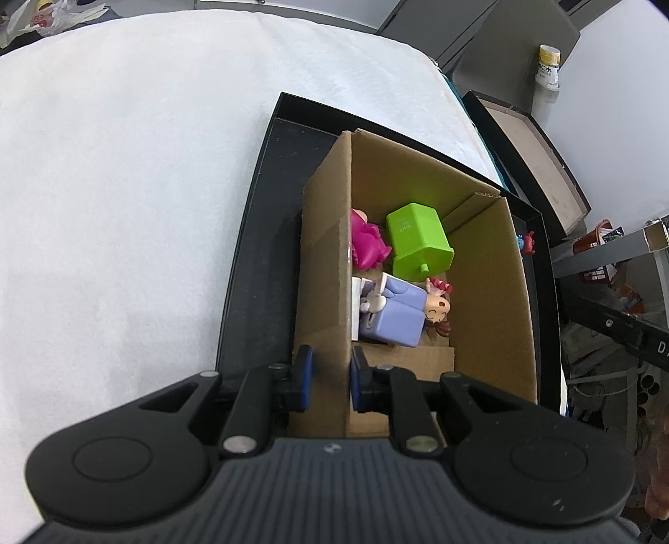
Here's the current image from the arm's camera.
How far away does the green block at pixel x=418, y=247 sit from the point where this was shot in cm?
24.0 cm.
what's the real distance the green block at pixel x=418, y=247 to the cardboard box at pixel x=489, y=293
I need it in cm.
7.5 cm.
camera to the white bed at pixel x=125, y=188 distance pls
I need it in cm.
21.3 cm.
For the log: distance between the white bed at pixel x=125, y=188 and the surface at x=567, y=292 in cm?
105.2 cm.
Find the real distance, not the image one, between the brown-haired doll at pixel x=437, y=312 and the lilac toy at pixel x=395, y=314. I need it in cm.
5.6 cm.
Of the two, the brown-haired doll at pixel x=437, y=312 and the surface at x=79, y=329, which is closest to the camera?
The surface at x=79, y=329.
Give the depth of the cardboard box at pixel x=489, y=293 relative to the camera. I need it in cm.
24.1 cm.
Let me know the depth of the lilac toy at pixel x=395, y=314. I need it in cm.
21.7 cm.
